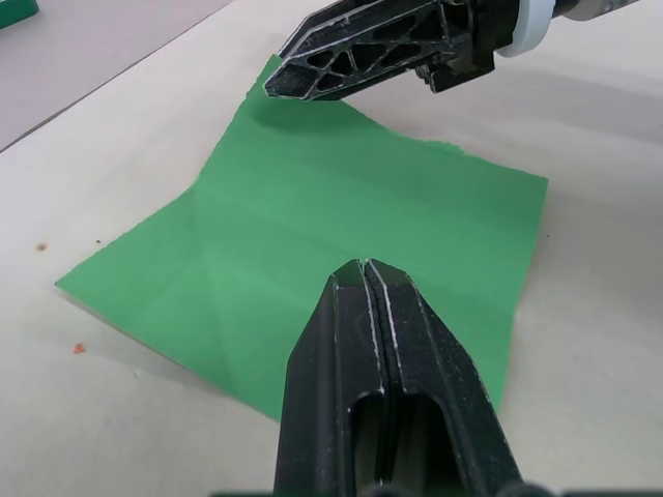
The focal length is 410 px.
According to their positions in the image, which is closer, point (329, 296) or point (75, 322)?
point (329, 296)

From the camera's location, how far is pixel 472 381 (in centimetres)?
6.2

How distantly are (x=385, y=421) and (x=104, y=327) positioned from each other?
0.129m

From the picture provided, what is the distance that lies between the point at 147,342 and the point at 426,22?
159mm

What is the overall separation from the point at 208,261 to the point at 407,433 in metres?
0.118

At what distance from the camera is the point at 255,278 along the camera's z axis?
0.510ft

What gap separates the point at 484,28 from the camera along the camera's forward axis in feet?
0.528

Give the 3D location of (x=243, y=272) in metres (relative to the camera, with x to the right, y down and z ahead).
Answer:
(-0.034, 0.010, 0.157)

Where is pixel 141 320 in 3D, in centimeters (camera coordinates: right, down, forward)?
(-7.0, 2.7, 15.0)

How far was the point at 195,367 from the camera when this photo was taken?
0.141 meters

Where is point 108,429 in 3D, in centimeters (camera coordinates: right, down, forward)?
(-7.3, 6.0, 13.2)

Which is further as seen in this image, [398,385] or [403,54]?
[403,54]

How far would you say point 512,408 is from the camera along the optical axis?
0.140 m

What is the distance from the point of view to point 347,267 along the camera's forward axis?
0.089 metres

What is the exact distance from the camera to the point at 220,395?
0.446 feet

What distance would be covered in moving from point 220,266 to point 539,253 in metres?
0.136

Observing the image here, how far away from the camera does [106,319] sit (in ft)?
0.499

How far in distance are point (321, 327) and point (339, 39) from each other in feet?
0.409

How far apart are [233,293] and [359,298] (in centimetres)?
9.2

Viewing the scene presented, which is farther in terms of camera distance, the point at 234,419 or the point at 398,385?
the point at 234,419

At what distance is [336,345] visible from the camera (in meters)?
0.063
